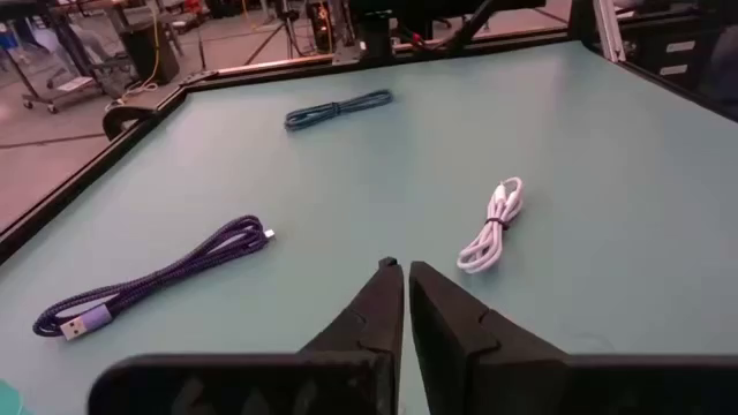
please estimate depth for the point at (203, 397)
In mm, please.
Roughly 35 millimeters.
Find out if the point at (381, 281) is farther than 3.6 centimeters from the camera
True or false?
True.
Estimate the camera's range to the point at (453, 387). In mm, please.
Approximately 67 millimeters.
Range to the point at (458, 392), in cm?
It's about 6 centimeters away.
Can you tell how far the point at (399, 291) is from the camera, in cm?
That's 8 centimeters.
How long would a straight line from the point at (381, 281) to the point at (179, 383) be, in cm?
approx 6 centimeters
